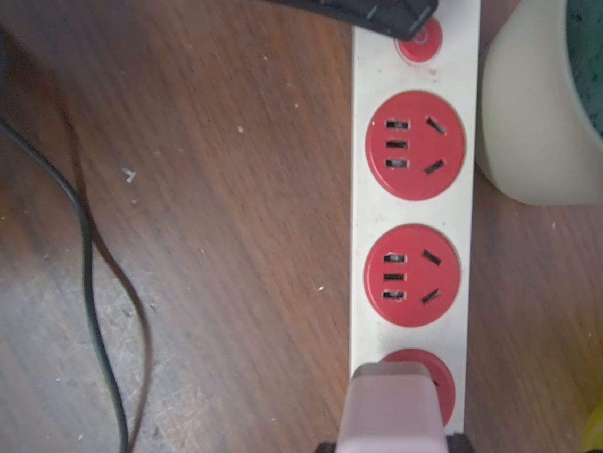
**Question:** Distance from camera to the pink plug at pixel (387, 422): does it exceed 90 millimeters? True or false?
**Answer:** false

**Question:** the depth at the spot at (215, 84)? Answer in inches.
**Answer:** 6.6 inches

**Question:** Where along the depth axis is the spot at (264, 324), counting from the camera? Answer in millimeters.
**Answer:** 166 millimeters

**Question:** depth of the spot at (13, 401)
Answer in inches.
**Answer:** 7.0 inches

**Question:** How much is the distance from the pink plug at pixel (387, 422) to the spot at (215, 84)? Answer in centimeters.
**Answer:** 14.5 centimeters

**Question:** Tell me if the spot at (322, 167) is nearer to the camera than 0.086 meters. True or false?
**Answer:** false

